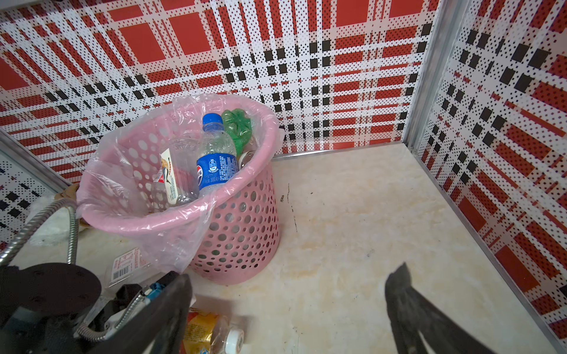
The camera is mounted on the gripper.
Along the camera's viewing axis, the surface at (241,173) is 22.3 cm out.
Compared with the surface at (375,333), the surface at (61,159) is farther from the lens by 33.2 cm.
The surface at (428,77) is at a depth of 48.0 cm.
The surface at (412,260) sits 38.9 cm from the camera.
The range from the camera to the surface at (166,69) is 49.1 cm.
The distance from the camera to the surface at (456,151) is 45.6 cm.
The distance separating the surface at (166,69) and the surface at (61,159) is roughly 50.9 cm.
